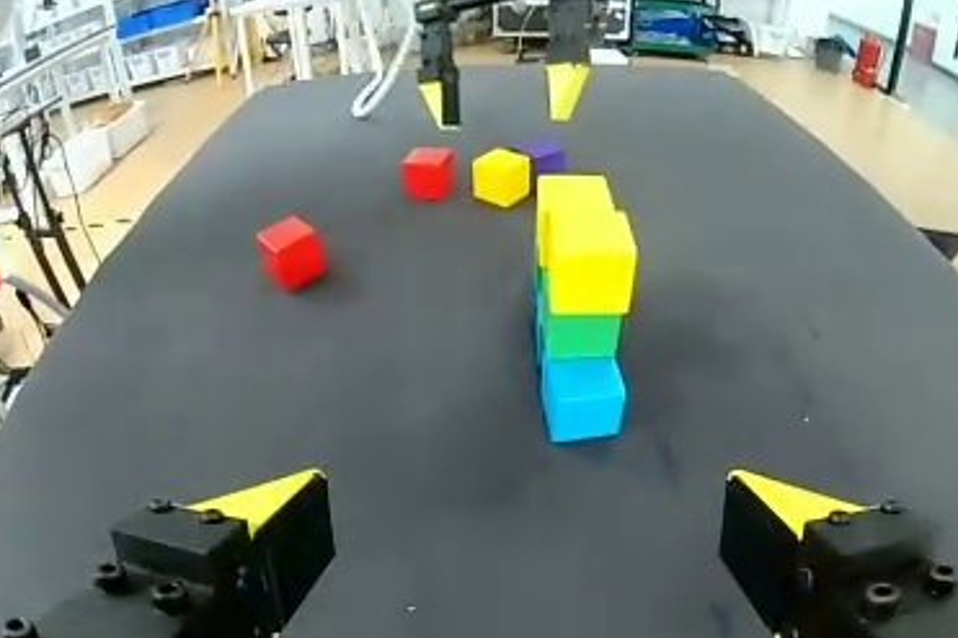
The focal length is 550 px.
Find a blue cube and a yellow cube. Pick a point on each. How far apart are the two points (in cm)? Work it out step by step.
Blue cube: at (584, 391), depth ≈ 21.9 cm
Yellow cube: at (595, 254), depth ≈ 19.4 cm
Gap in the image plane ≈ 5.4 cm
Depth gap = 21.9 - 19.4 = 2.5 cm
Straight-line distance = √(gap in the image plane² + depth gap²) = √(5.4² + 2.5²) = 6.0 cm
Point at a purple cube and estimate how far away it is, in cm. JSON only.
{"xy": [543, 153], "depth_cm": 39.8}
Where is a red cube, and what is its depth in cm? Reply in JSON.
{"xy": [290, 249], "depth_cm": 30.0}
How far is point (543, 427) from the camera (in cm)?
23.9
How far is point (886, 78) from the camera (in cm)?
380.2
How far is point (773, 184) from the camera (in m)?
0.441
